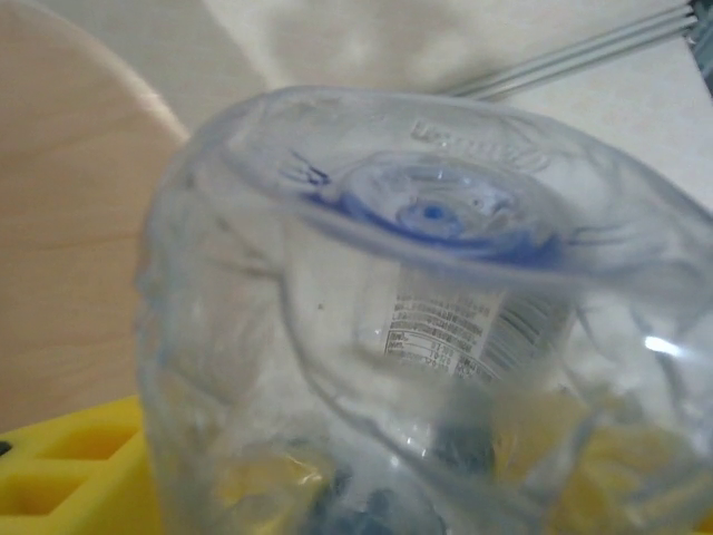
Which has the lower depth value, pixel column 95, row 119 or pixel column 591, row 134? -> pixel column 95, row 119
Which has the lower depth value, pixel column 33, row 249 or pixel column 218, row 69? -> pixel column 33, row 249
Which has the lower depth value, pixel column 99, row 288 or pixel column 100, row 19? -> pixel column 99, row 288
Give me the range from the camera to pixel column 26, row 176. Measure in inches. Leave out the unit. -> 12.8
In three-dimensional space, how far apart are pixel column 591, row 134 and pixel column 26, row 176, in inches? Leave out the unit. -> 29.3
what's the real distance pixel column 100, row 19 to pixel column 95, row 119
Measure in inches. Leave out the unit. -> 9.5
